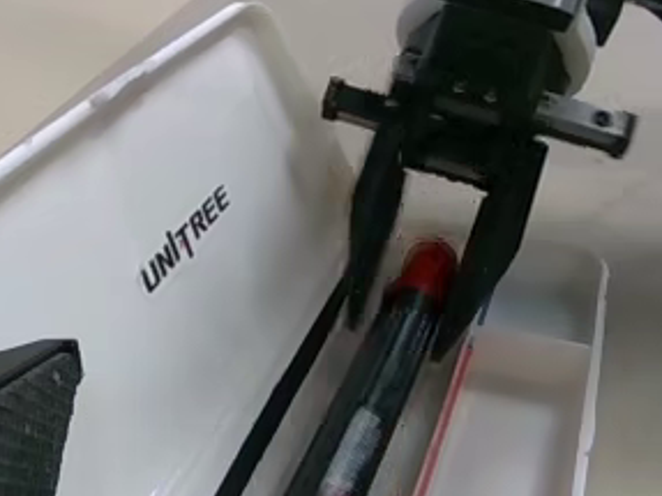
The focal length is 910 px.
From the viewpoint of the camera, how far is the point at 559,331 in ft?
0.959

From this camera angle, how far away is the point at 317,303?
30.8 centimetres

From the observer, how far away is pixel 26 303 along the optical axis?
0.657 ft

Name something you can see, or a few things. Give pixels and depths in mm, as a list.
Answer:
- black barrel (374, 395): 246 mm

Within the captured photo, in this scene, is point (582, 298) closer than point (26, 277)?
No

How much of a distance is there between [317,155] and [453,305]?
0.090 m

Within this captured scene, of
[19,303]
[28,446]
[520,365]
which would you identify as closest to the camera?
[28,446]

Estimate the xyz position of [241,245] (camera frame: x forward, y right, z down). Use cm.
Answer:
(28.5, -2.8, 0.0)

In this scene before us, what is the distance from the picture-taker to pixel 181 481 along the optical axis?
0.763 feet

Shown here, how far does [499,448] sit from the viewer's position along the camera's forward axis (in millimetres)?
245

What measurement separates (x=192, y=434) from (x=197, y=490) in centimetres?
1.7

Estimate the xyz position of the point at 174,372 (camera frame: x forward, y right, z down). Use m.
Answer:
(0.243, -0.043, 0.034)

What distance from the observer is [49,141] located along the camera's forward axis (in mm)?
207

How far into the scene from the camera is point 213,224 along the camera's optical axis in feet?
0.900

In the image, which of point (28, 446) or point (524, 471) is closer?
point (28, 446)

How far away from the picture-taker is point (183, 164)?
26.5 centimetres

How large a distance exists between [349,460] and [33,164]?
10.4 cm

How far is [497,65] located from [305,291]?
9.8 cm
